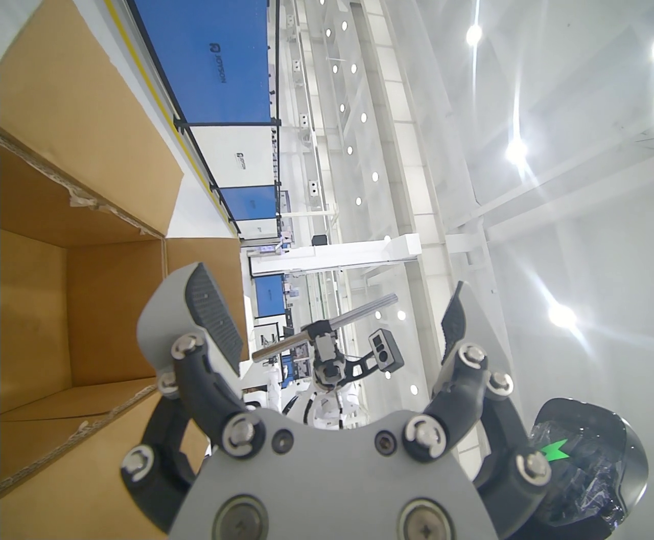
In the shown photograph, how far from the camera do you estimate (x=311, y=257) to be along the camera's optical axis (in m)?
6.21

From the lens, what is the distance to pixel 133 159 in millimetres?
283

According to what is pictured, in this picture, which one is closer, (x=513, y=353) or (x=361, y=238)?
(x=513, y=353)

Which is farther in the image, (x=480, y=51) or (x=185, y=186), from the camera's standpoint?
(x=480, y=51)

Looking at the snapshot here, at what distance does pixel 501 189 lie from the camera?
3953 millimetres

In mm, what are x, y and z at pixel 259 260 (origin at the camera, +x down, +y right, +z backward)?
(-237, -1914, -6327)

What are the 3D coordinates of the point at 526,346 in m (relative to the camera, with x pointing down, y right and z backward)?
(1.297, 3.226, -3.976)

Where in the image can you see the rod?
(358, 311)

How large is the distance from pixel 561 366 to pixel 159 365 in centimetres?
508.0

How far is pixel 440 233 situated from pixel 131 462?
223.69 inches

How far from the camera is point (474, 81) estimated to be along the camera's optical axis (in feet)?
13.23

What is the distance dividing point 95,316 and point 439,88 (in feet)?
20.31

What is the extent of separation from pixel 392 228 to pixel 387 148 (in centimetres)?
198.1

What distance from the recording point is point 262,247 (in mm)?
6224

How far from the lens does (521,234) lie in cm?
383.0

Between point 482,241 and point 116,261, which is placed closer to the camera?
point 116,261

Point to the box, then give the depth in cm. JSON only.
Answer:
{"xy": [101, 286], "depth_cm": 37.2}

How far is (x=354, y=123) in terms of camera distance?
6938 mm

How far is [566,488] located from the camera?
1.013 feet
